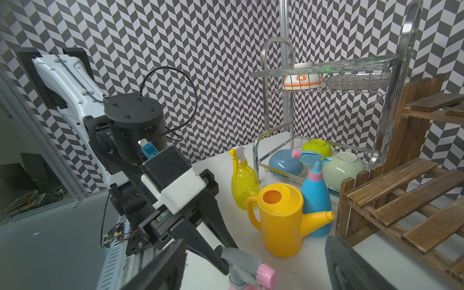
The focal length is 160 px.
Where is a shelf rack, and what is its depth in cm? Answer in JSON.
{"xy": [396, 180], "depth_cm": 29.4}
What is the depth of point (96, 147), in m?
0.242
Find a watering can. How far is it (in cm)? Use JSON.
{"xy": [281, 221], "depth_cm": 30.8}
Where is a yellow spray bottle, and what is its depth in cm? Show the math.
Position in the image: (243, 185)
Opposite edges: (231, 179), (256, 176)
Apparent size = √((256 - 231)² + (179 - 176)²) = 25 px
Physical size ≈ 7.4 cm
Depth = focal length × physical size / apparent size = 160 × 7.4 / 25 = 47.4 cm
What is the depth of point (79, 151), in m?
0.626
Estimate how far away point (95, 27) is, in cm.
52.4
